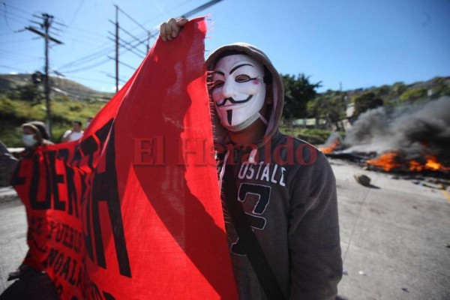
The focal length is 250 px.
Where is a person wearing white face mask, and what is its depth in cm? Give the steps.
Pixel: (30, 145)
Opposite edges: (16, 278), (36, 121)
Size in the image = √((36 - 16)² + (278 - 121)²) = 158 px
Real size ≈ 130.0 cm
Depth = focal length · real size / size in the image = 250 · 130.0 / 158 = 205.7 cm
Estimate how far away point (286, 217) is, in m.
1.08
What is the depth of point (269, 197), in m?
1.08
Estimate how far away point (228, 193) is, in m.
1.14
